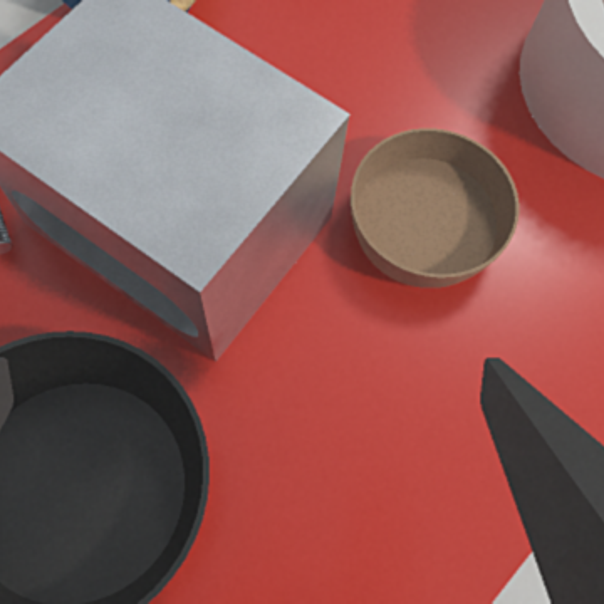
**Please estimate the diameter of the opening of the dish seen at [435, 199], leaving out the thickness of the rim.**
5.6cm

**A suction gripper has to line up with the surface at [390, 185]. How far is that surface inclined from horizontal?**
0°

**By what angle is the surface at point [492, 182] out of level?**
78°

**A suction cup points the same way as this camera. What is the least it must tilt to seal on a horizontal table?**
21°

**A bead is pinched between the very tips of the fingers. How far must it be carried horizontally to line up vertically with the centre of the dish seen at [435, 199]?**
10.1cm

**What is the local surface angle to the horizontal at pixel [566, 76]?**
90°

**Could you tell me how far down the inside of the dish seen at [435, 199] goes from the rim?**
1.4cm

